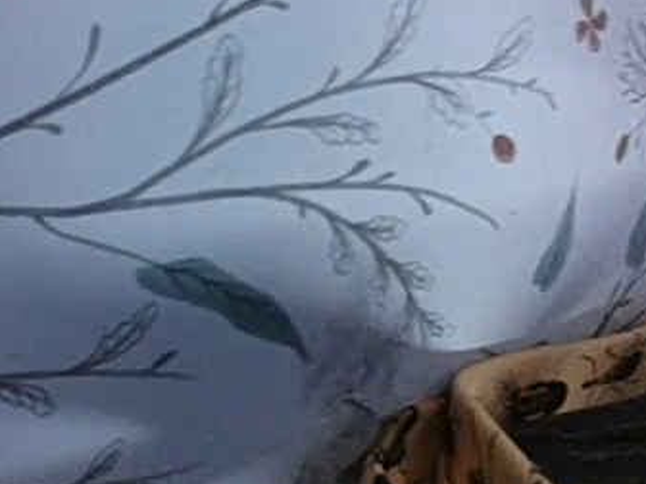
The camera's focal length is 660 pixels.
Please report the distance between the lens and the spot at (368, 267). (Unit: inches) About 4.6 inches from the camera.
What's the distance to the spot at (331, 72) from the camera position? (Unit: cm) The spot at (331, 72) sits about 10.2 centimeters away.
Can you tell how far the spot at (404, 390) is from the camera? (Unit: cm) Roughly 13.0 centimeters from the viewpoint.
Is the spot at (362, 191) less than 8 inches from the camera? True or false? true
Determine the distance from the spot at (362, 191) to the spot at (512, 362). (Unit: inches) About 2.4 inches.
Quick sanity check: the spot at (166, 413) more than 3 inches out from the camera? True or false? true
